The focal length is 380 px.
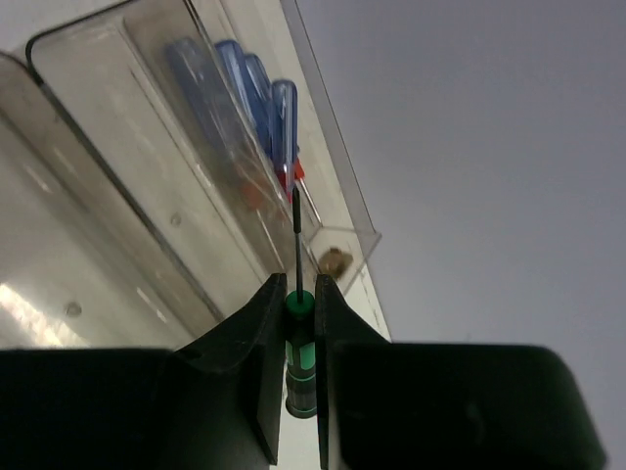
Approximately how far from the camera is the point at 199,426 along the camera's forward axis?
0.165 ft

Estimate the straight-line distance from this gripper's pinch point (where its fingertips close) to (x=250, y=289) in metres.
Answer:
0.16

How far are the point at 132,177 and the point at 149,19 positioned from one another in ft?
0.29

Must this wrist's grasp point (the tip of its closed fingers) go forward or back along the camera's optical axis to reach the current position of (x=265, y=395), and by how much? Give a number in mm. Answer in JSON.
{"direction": "back", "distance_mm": 64}

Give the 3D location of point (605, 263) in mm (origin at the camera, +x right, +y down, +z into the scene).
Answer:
(239, 20, 310)

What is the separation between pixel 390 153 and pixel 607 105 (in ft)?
0.53

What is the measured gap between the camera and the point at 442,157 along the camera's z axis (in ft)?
1.07

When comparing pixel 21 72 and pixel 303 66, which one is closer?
pixel 21 72

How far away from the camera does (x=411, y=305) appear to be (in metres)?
0.47

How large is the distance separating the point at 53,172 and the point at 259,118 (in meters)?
0.13

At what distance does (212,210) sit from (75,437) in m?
0.25

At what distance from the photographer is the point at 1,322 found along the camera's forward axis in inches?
7.04

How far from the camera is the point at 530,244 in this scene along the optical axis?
0.33m

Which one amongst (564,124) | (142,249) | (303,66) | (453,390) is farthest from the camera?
(303,66)

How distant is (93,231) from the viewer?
208mm

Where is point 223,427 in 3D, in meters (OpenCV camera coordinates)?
(-0.014, 0.029, 0.058)

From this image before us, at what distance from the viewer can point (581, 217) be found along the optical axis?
29.7 centimetres

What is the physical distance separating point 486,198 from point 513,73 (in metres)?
0.10

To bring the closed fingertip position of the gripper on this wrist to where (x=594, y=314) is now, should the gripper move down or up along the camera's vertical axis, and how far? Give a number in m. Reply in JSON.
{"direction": "down", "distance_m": 0.052}

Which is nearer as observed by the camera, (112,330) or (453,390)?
(453,390)

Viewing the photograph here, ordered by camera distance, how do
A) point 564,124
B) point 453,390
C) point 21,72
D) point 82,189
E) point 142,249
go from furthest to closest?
point 564,124
point 142,249
point 82,189
point 21,72
point 453,390

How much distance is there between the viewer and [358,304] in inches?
17.81

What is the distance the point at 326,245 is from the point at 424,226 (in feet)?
0.35

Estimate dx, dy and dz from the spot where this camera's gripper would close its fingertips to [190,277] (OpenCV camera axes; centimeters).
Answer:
(-7.9, 0.9, 10.7)

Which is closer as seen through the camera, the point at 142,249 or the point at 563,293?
the point at 142,249

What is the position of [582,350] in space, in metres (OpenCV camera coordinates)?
(0.268, 0.110, 0.379)

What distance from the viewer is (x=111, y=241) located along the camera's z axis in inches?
8.49
